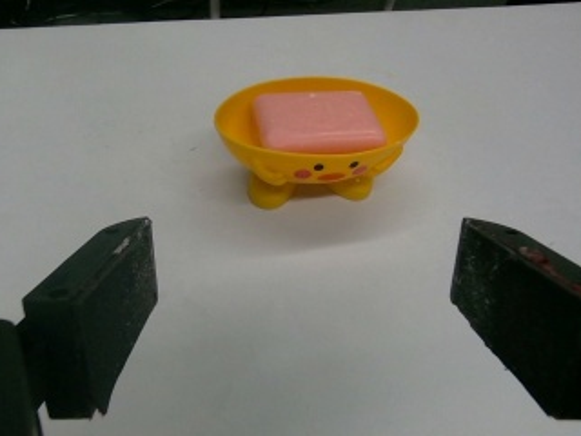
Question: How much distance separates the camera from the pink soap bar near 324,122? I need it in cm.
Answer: The pink soap bar near 324,122 sits about 23.4 cm away.

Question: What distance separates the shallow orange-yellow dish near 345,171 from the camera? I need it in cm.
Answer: It's 23.0 cm away.

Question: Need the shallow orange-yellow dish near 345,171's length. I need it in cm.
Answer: Maybe 11.6 cm.

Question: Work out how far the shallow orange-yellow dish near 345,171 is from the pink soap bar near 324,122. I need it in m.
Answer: Best guess: 0.032 m.

